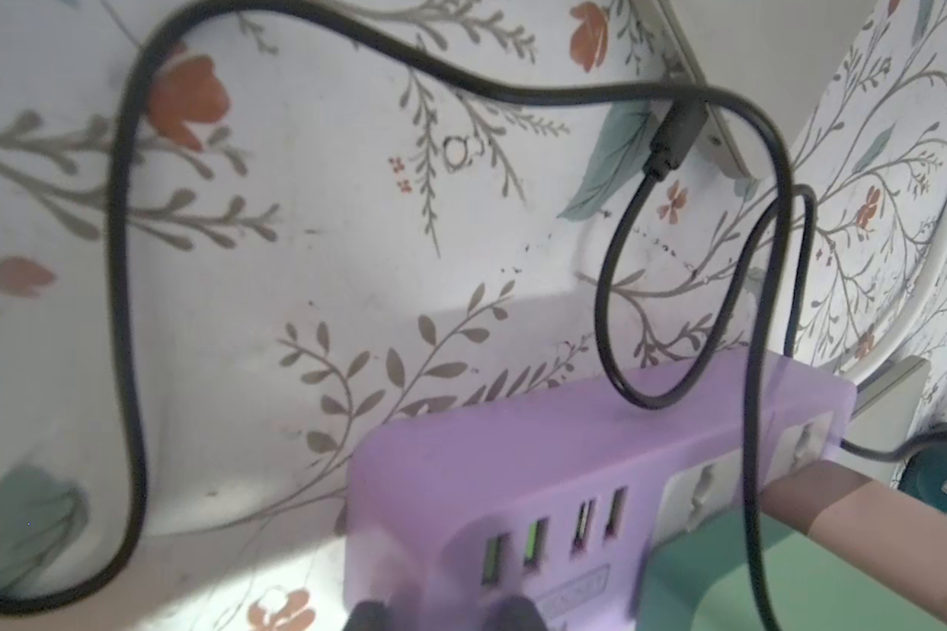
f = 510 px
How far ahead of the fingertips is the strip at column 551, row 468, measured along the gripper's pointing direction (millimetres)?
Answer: 11 mm
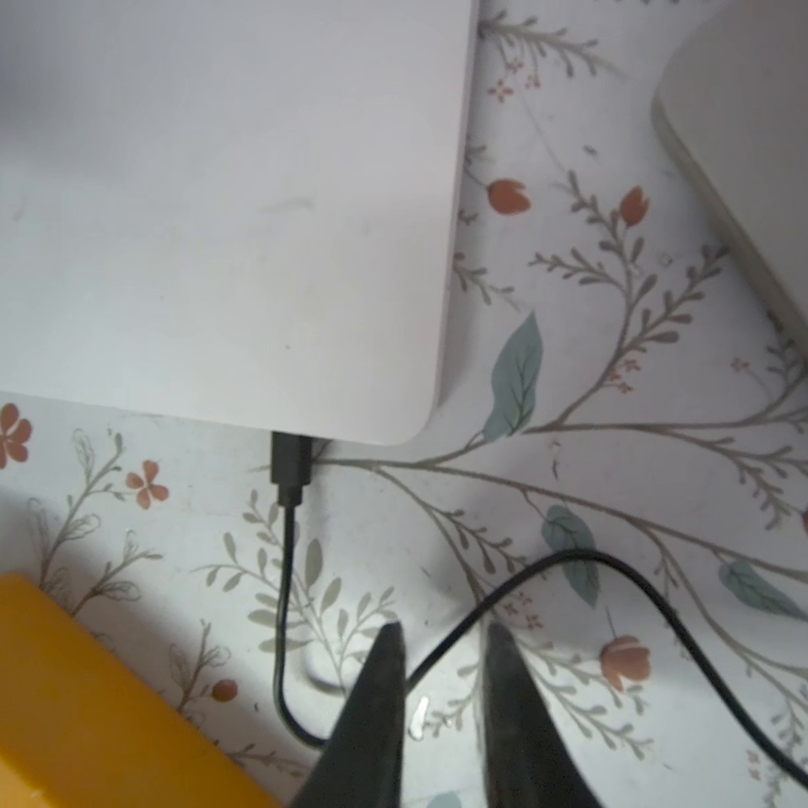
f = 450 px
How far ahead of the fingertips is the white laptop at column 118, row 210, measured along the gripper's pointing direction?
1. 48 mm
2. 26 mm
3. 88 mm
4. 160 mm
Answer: 1
